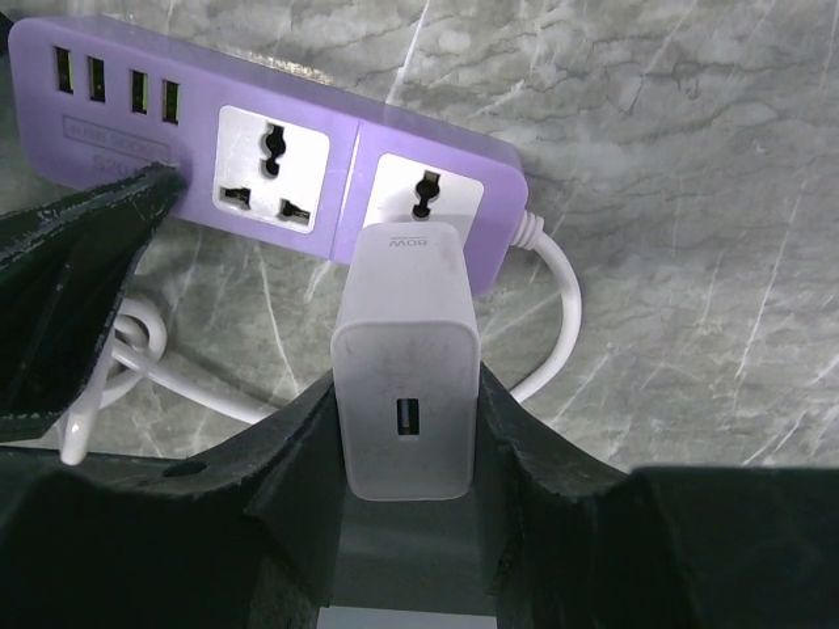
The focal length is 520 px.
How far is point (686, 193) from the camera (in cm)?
18.9
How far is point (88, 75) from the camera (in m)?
0.150
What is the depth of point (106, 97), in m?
0.153
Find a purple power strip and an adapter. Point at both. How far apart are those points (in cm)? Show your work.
Purple power strip: at (83, 143), depth ≈ 16.0 cm
Adapter: at (407, 346), depth ≈ 10.8 cm
Gap across the image ≈ 12.0 cm
Depth gap = 16.0 − 10.8 = 5.2 cm
Distance = √(gap across the image² + depth gap²) = √(12.0² + 5.2²) = 13.1 cm
